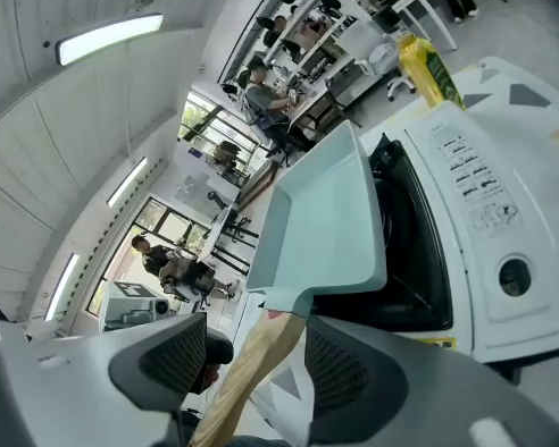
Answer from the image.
Q1. At what distance from the camera does the spot at pixel (193, 283) appear?
A1. 2.08 m

Q2. At what distance from the camera does the spot at pixel (225, 225) appear?
A2. 1.98 m

Q3. At what distance from the camera does the spot at pixel (142, 143) appear?
A3. 2.58 m

Q4. At what distance from the camera does the spot at pixel (383, 159) appear?
A4. 0.19 m

Q5. At what distance from the camera does the spot at pixel (261, 179) appear?
A5. 4.10 m

Q6. At what distance from the camera does the spot at pixel (291, 315) appear?
A6. 0.11 m

Q7. camera to the spot at pixel (164, 216) distance pls
A7. 4.48 m

